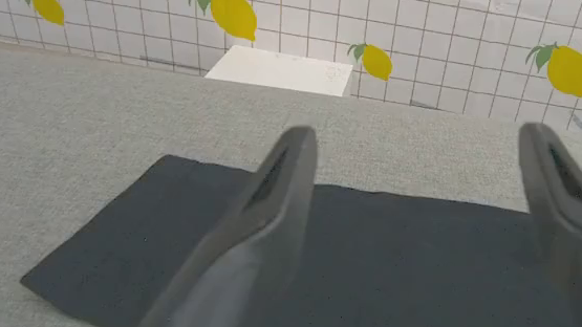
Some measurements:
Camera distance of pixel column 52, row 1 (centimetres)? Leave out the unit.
94.7
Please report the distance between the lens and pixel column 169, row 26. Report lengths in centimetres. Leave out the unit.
91.9
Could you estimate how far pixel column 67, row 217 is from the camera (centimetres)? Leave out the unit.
28.3
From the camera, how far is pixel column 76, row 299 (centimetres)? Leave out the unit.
24.3
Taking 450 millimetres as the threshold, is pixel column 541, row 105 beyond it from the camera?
Yes.
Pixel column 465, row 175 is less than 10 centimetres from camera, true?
No.
